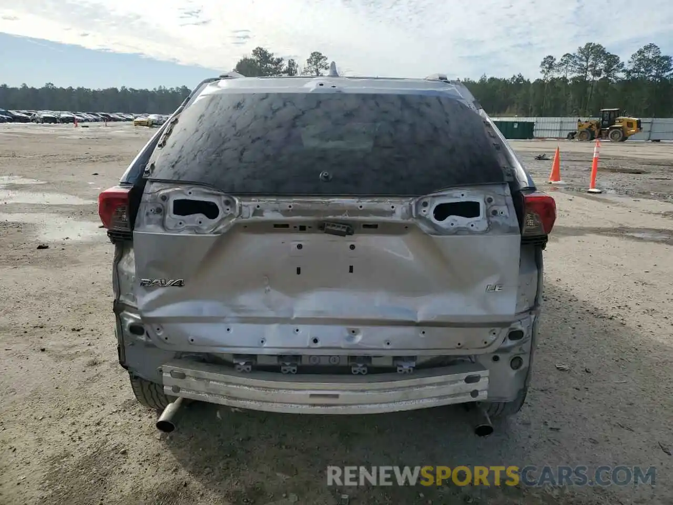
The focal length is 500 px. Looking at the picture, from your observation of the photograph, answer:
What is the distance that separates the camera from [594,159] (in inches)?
480

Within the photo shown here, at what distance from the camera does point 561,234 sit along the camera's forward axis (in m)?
7.77

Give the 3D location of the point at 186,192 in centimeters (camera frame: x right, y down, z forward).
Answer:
(-69, -28, 229)

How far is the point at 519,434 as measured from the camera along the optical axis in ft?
9.62

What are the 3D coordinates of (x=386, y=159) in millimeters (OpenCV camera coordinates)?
(241, -447, 2373)

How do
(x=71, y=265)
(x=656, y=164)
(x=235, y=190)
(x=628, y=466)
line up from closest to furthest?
1. (x=235, y=190)
2. (x=628, y=466)
3. (x=71, y=265)
4. (x=656, y=164)

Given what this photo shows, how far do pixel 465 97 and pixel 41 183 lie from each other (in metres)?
12.3

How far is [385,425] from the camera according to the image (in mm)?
2980

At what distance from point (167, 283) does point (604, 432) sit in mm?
2640

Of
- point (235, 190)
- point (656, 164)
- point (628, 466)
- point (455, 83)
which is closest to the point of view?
point (235, 190)

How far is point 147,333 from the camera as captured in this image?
2371mm

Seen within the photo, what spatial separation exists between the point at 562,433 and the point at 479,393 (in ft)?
3.33

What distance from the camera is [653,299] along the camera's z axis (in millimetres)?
5074

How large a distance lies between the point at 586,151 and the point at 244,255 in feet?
99.9

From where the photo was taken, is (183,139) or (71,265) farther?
(71,265)

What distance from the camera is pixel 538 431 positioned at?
2.96 metres

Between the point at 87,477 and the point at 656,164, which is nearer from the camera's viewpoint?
the point at 87,477

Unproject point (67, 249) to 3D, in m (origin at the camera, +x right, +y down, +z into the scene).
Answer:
(-3.58, -0.04, 6.58)

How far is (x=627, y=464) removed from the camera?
2.68 meters

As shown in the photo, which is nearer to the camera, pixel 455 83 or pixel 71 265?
pixel 455 83

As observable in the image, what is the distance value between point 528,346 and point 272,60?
7556 cm

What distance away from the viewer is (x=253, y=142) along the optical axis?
95.8 inches

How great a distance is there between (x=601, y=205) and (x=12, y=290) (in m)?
10.5
